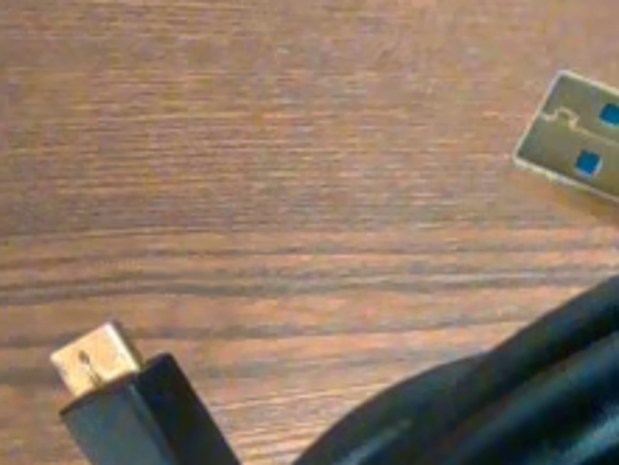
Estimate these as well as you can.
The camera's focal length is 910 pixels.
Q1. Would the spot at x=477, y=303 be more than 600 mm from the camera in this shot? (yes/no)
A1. No

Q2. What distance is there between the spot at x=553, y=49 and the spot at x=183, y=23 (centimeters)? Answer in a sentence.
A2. The distance of the spot at x=553, y=49 from the spot at x=183, y=23 is about 12.5 cm.

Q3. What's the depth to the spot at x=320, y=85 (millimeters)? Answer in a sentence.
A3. The spot at x=320, y=85 appears at a camera distance of 266 mm.

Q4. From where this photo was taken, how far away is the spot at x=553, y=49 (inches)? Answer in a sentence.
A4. The estimated depth of the spot at x=553, y=49 from the camera is 11.9 in.

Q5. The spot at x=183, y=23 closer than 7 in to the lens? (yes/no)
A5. No

